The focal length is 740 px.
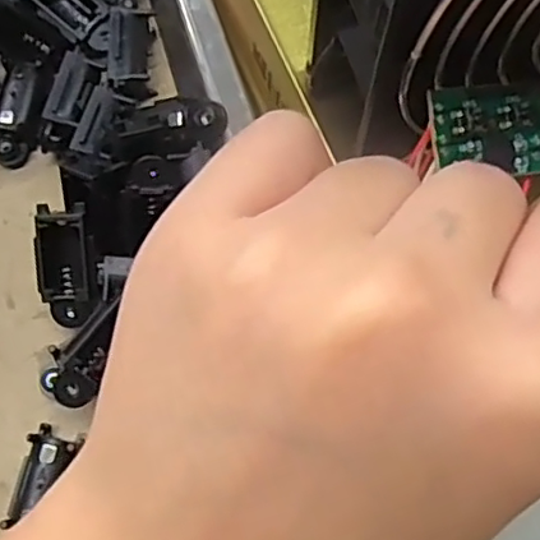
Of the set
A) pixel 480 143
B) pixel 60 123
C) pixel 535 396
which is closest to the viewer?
pixel 535 396

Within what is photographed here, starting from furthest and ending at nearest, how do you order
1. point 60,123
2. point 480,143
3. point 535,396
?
point 60,123
point 480,143
point 535,396

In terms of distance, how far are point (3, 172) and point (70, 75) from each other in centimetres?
4.0

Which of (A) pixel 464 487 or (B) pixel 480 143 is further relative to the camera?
(B) pixel 480 143

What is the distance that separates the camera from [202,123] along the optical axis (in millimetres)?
230

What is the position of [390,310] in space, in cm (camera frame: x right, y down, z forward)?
(1.5, 0.5, 9.4)

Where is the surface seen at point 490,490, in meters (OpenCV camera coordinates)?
(0.029, 0.029, 0.098)

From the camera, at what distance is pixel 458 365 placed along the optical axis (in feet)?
0.309

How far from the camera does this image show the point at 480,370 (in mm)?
94

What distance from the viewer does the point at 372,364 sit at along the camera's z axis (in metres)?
0.095

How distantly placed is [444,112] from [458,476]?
76 mm

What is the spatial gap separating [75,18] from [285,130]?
0.152 meters

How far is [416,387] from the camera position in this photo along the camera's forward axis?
95 mm

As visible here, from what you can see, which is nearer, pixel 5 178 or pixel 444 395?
pixel 444 395

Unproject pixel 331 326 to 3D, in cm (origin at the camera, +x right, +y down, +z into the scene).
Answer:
(0.8, 0.7, 9.6)

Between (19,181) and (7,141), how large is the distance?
0.046ft

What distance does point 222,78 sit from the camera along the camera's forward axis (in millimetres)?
238

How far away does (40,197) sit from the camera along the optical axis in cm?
24.3

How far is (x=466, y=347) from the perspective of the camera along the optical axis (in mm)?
95

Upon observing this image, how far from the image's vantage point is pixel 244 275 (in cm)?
10.5

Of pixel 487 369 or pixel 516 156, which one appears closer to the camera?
pixel 487 369

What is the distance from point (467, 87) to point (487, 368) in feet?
0.242
